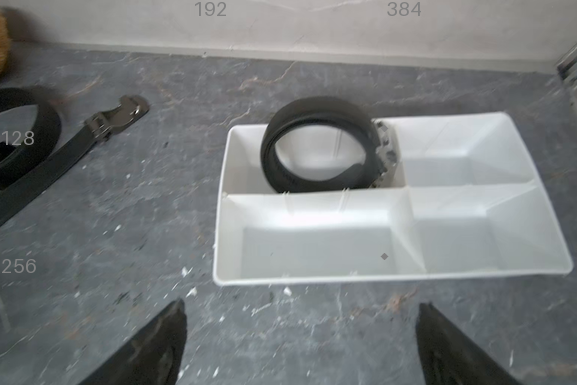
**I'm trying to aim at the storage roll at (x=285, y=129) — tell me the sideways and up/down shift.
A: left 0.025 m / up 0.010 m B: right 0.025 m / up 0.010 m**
A

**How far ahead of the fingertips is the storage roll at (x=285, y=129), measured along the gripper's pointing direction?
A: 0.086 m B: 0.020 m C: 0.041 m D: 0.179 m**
D

